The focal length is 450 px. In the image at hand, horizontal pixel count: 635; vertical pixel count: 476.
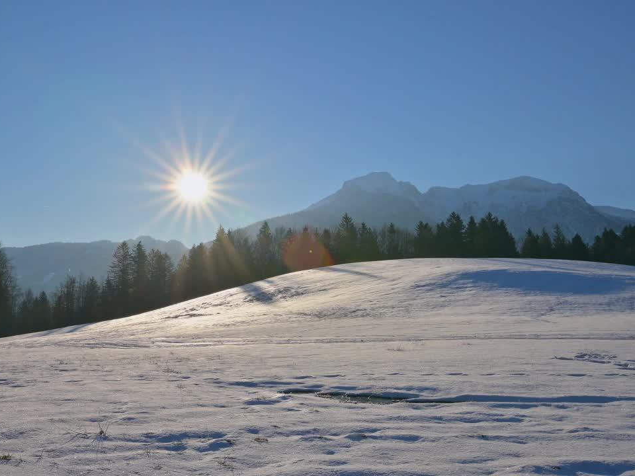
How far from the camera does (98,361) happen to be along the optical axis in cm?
1510

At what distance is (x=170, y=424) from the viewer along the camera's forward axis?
690 centimetres

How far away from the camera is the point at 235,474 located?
496 cm

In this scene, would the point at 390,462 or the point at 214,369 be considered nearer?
the point at 390,462

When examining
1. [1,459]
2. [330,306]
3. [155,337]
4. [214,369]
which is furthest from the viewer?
[330,306]

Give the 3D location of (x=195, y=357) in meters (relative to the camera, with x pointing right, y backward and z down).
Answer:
(-4.39, -15.78, 4.32)

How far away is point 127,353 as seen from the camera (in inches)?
712

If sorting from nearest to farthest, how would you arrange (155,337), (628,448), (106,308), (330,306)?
(628,448)
(155,337)
(330,306)
(106,308)

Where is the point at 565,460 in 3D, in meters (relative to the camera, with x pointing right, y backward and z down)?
(2.95, -5.67, 2.67)

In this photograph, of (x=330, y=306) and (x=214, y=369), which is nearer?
(x=214, y=369)

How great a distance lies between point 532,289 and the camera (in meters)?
36.6

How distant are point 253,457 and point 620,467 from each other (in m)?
4.27

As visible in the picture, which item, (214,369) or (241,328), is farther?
(241,328)

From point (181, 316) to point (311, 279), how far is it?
1638 centimetres

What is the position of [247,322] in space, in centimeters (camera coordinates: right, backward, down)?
(-504, -3155, 600)

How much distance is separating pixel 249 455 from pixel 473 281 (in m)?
36.3

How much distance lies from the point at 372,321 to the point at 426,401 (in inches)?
751

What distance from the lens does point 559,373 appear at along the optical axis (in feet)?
38.4

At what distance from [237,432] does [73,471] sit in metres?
2.33

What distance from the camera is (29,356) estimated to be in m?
17.4

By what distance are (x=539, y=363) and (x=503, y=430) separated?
285 inches

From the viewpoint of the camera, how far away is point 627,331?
21.2 m

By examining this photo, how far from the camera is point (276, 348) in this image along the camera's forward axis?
1811 centimetres
